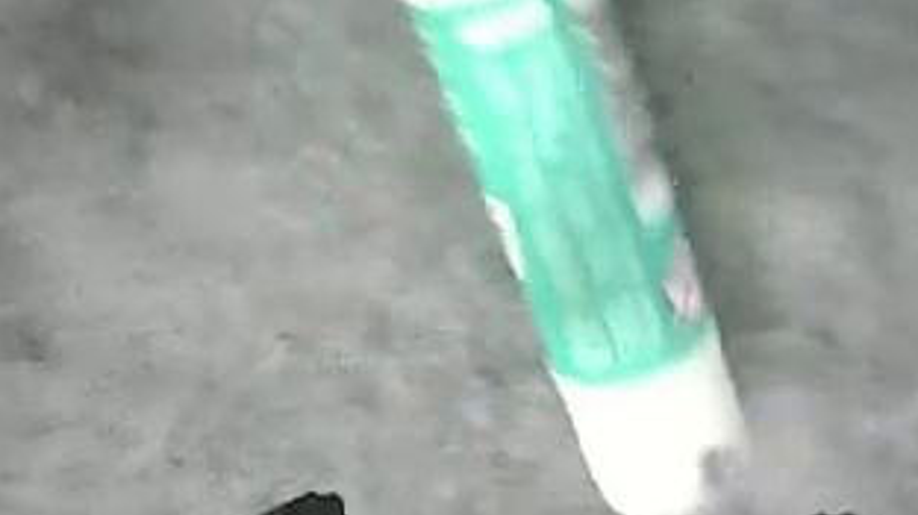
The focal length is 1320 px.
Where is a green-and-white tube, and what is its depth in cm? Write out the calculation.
Position in the image: (554, 195)
Opposite edges: (481, 192), (654, 134)
Apparent span = sqrt((654 - 481)^2 + (192 - 134)^2) = 182 px
True span: about 2.0 cm
Depth = focal length * true span / apparent span = 1320 * 2.0 / 182 = 14.5 cm
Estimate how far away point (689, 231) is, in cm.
15.9
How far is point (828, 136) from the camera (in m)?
0.151
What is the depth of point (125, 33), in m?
0.150
